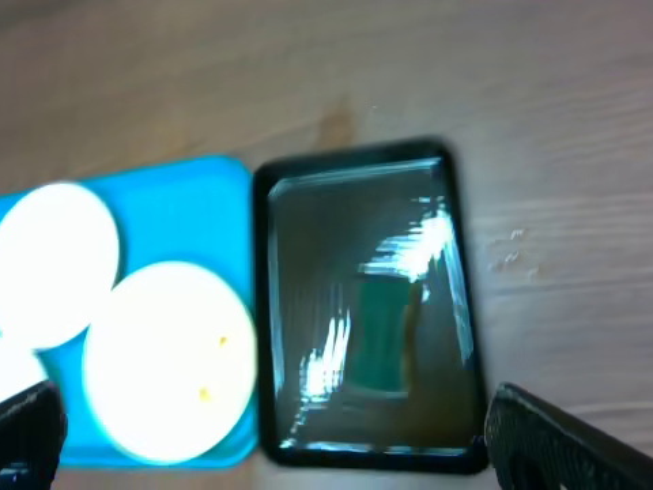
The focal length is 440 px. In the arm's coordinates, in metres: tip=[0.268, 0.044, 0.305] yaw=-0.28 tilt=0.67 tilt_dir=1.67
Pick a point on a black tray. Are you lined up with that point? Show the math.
Black tray: pixel (260, 313)
Going straight down, the gripper lands at: (376, 347)
Offset right in the image ≈ -0.108 m
Offset up in the image ≈ 0.030 m
Image right, in the arm's axes = (cos(yaw), sin(yaw)) = (cos(-0.28), sin(-0.28)) = (0.961, -0.276)
Image up, in the arm's axes = (-sin(yaw), cos(yaw)) = (0.276, 0.961)
Move = offset right × image right + offset up × image up = -0.108 × (0.961, -0.276) + 0.030 × (0.276, 0.961) = (-0.096, 0.059) m
New position = tip + move = (0.268, 0.044) + (-0.096, 0.059) = (0.172, 0.103) m
Distance to move = √((-0.096)² + 0.059²) = 0.113 m
Lined up (within 0.02 m)? 0.113 ≥ 0.02, so no
